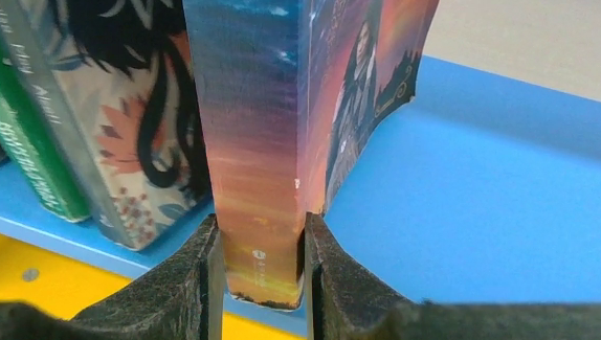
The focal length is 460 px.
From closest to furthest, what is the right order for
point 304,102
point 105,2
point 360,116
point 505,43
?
point 304,102 → point 105,2 → point 360,116 → point 505,43

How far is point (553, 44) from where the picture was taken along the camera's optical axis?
36.1cm

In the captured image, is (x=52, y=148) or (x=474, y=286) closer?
(x=52, y=148)

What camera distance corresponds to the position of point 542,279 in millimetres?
187

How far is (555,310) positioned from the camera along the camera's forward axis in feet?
0.12

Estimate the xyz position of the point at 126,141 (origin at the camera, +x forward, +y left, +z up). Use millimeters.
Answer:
(143, 56, 9)

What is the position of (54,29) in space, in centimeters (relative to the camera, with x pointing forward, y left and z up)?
(11.5, 6.4, 3.7)

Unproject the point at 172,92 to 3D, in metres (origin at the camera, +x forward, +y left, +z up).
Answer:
(0.155, 0.045, 0.027)

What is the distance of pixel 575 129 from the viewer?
0.863 ft

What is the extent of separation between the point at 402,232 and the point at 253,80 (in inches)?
4.75

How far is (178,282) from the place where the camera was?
0.09m

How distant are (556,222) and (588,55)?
217 millimetres

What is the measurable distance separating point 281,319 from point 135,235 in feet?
0.19

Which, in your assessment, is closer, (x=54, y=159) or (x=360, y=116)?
(x=54, y=159)

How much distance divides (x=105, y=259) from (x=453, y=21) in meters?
0.32

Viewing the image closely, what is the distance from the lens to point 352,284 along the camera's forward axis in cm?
8.8

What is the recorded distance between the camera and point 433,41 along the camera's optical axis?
0.38 meters

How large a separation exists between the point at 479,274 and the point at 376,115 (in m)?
0.08

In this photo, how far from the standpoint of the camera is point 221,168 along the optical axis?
0.367 ft

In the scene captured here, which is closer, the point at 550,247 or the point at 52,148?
the point at 52,148

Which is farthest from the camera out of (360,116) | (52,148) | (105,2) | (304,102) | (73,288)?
(73,288)

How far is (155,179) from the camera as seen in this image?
0.16m

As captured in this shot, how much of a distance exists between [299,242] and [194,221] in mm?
66
